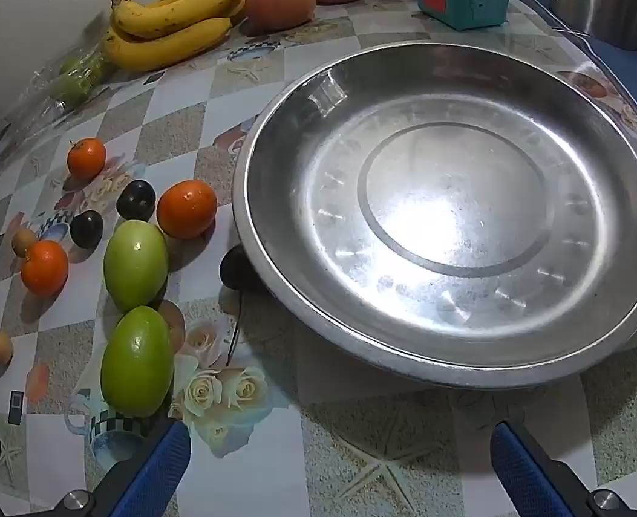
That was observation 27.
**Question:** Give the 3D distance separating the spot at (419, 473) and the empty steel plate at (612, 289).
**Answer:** ~129 millimeters

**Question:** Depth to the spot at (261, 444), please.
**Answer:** Its depth is about 151 millimeters.

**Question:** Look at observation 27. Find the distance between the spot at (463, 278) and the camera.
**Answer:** Somewhere near 172 millimeters.

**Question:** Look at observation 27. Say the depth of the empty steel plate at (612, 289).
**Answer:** That's 140 millimeters.

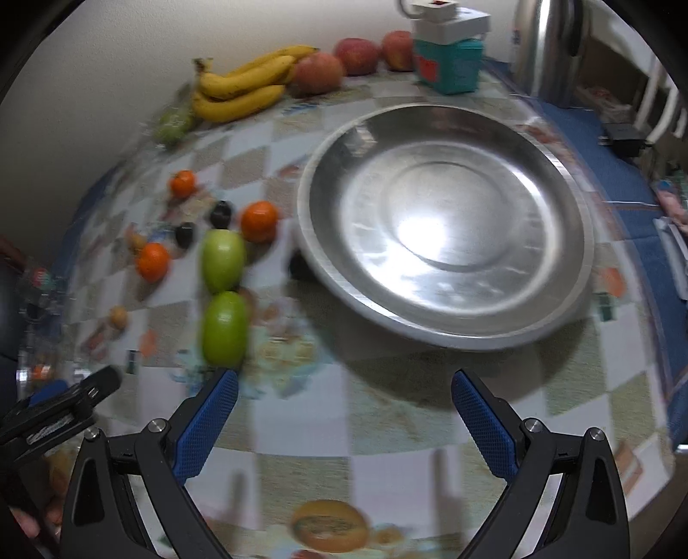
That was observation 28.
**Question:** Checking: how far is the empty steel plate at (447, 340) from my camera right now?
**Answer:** Close to 124 millimeters.

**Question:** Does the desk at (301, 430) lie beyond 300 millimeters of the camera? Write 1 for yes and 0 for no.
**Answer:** 0

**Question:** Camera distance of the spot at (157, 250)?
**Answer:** Somewhere near 210 millimeters.

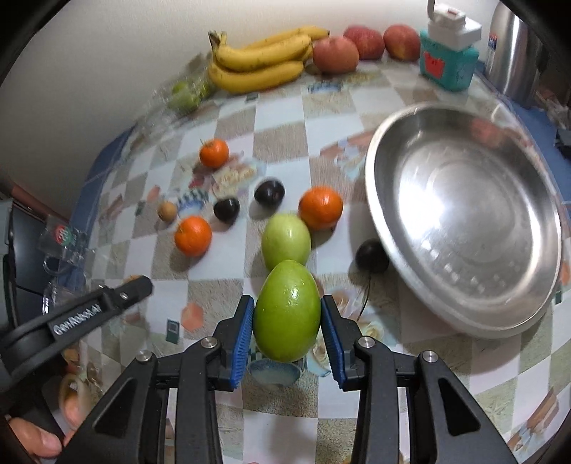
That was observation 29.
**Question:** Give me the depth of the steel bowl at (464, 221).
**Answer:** Maybe 149 millimeters.

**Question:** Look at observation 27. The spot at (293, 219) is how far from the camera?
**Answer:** Looks like 198 millimeters.

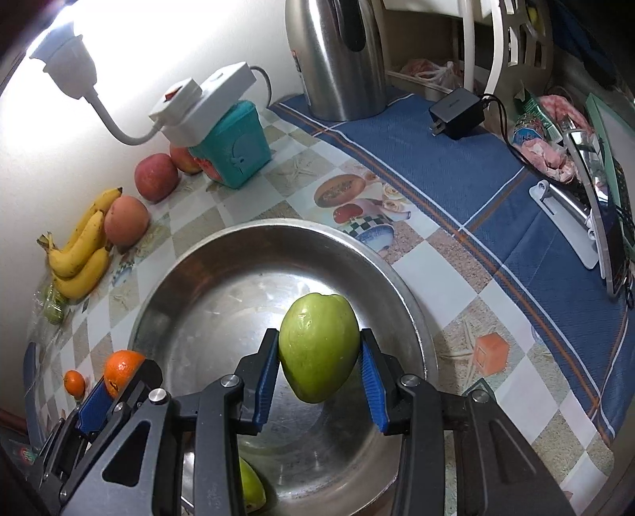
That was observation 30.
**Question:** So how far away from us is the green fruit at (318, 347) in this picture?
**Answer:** It's roughly 98 millimeters from the lens.

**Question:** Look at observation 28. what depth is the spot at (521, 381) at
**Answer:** Maybe 134 millimeters.

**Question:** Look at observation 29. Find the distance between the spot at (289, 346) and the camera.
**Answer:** 102 millimeters, roughly.

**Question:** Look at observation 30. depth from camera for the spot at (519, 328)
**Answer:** Maybe 130 millimeters.

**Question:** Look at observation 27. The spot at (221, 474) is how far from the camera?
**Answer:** Its depth is about 146 millimeters.

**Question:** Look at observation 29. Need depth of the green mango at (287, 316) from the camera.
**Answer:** The depth is 103 millimeters.

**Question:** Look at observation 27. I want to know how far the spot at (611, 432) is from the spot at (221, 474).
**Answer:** About 187 millimeters.

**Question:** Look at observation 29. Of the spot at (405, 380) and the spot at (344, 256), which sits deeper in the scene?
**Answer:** Farther: the spot at (344, 256)

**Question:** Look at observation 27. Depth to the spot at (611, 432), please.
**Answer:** Approximately 118 millimeters.

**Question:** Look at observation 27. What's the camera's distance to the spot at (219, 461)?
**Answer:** Maybe 150 millimeters.

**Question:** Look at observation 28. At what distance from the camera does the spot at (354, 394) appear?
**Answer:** 155 millimeters.

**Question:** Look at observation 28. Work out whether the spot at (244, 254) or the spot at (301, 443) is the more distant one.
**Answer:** The spot at (244, 254) is further.

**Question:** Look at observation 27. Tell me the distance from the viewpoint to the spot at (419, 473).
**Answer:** Maybe 132 millimeters.

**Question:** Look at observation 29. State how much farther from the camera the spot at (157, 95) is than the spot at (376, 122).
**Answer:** By about 157 millimeters.

